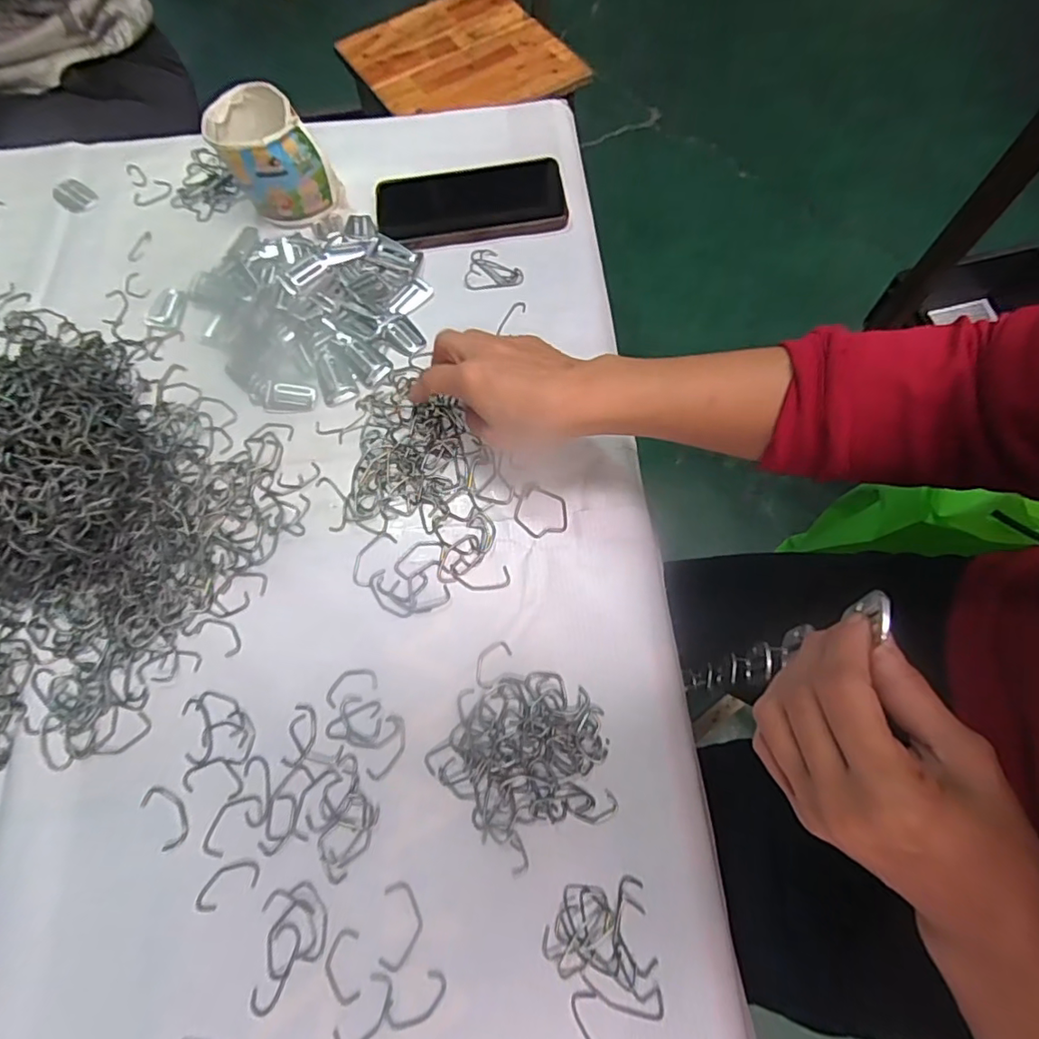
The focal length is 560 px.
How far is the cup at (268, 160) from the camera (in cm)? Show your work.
Opposite edges: (225, 91), (318, 216)
Actual size parallel to the image plane ≈ 13.7 cm
Size in pixels = sqrt((318 - 225)^2 + (216 - 91)^2) = 156 px
Distance = focal length * actual size / size in pixels = 560 * 13.7 / 156 = 49.2 cm
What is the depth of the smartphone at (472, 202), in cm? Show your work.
Opposite edges: (376, 219), (565, 192)
Actual size parallel to the image plane ≈ 17.2 cm
Size in pixels = sqrt((565 - 376)^2 + (219 - 192)^2) = 191 px
Distance = focal length * actual size / size in pixels = 560 * 17.2 / 191 = 50.4 cm
